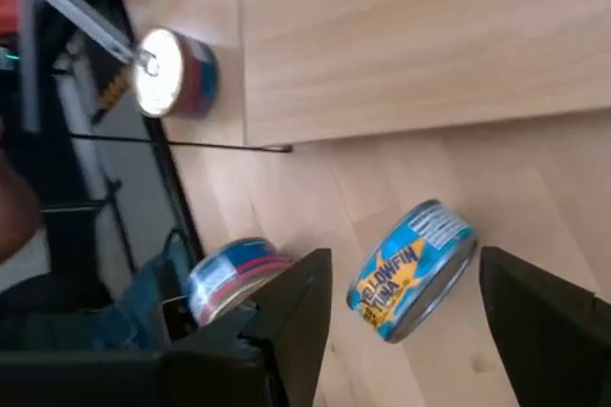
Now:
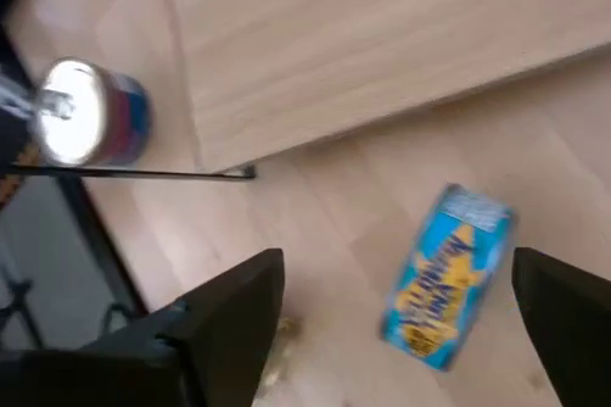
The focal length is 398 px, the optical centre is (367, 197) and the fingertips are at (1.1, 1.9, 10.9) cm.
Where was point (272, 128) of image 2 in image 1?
[302, 122]
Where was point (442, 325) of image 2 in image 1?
[385, 310]
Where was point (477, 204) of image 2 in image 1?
[437, 223]
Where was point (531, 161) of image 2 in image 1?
[508, 187]
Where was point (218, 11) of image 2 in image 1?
[274, 13]
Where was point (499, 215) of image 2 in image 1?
[451, 235]
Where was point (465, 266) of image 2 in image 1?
[410, 271]
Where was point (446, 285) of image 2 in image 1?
[393, 282]
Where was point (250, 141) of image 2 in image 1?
[285, 127]
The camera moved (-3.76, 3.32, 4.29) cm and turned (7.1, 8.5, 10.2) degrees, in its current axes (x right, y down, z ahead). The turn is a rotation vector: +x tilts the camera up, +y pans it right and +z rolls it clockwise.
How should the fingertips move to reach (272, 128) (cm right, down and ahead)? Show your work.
Match in image 1: (302, 122)
Lens distortion: small
With the camera's turn undone = (302, 122) rotated by (-7.1, -8.5, -10.2) degrees = (233, 188)
Shift in y = 188 - 128 = 60 px
Pixels from centre = 188 - 197 = -9 px
Depth = (focal length · move down - pixels from centre · move ahead) / shift = (398 · 3.32 - (-9) · 4.29) / 60 = (1321.36 - (-38.61)) / 60 = 1359.97 / 60 = 22.7 cm
Right of the camera = (x - centre x) · depth / focal length = (272 - 367) · 22.7 / 398 = -5.4 cm
Down from the camera = (y - centre y) · depth / focal length = (128 - 197) · 22.7 / 398 = -3.9 cm
From the fingertips = (right, down, depth) - fingertips = (-5.4, -3.9, 22.7) - (1.1, 1.9, 10.9) = (-6.5, -5.8, 11.8) cm
If I closed now, would that point be between the fingertips? no
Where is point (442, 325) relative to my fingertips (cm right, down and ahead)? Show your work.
Match in image 1: (385, 310)
Lens distortion: small
With the camera's turn undone = (385, 310) rotated by (-7.1, -8.5, -10.2) degrees = (351, 365)
Shift in x = 351 - 442 = -91 px
Pixels from centre = 351 - 367 = -16 px
Depth = (focal length · move right - pixels from centre · move ahead) / shift = (398 · (-3.76) - (-16) · 4.29) / (-91) = (-1496.48 - (-68.64)) / (-91) = -1427.84 / (-91) = 15.7 cm
Right of the camera = (x - centre x) · depth / focal length = (442 - 367) · 15.7 / 398 = 3.0 cm
Down from the camera = (y - centre y) · depth / focal length = (325 - 197) · 15.7 / 398 = 5.0 cm
From the fingertips = (right, down, depth) - fingertips = (3.0, 5.0, 15.7) - (1.1, 1.9, 10.9) = (1.9, 3.1, 4.8) cm
If I closed now, would that point be between the fingertips? no
